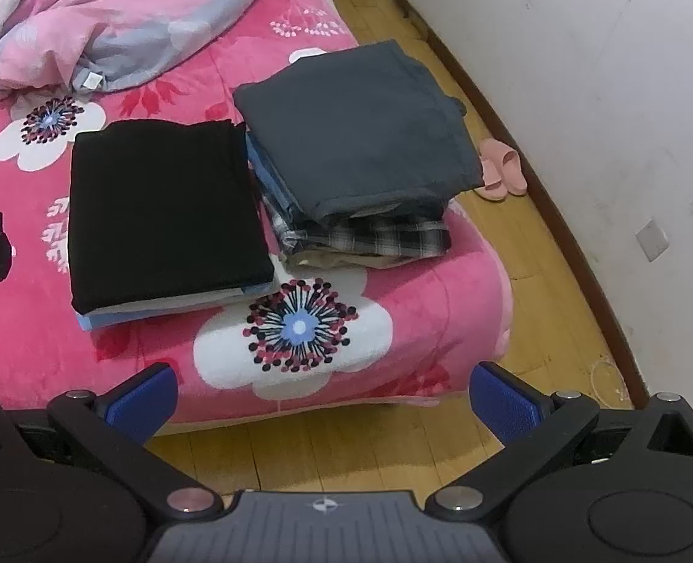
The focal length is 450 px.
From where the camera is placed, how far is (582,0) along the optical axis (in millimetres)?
977

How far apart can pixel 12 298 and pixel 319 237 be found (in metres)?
0.453

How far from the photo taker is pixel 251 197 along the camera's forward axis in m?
0.562

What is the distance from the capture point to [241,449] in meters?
0.953

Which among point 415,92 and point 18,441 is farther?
point 415,92

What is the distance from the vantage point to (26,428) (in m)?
0.072

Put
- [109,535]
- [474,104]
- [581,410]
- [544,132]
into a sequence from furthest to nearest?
[474,104]
[544,132]
[581,410]
[109,535]

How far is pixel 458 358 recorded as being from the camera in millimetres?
642

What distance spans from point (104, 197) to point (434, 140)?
420 mm

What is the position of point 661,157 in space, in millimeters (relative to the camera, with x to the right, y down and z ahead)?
(783, -291, 894)

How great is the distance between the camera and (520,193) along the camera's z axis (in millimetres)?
1438

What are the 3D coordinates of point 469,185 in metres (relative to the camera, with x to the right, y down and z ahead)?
(0.155, -0.118, 0.544)

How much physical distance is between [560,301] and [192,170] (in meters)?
1.105

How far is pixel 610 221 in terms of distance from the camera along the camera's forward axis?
111.6 cm

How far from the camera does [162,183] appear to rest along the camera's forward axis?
0.544 m

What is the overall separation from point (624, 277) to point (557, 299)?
8.66 inches

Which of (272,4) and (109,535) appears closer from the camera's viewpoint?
(109,535)

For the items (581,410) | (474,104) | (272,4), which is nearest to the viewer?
(581,410)

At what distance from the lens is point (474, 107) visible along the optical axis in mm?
1665

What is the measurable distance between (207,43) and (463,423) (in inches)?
41.44

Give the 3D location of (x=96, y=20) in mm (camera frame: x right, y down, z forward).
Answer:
(-485, -503, 679)

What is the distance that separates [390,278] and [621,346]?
907 mm
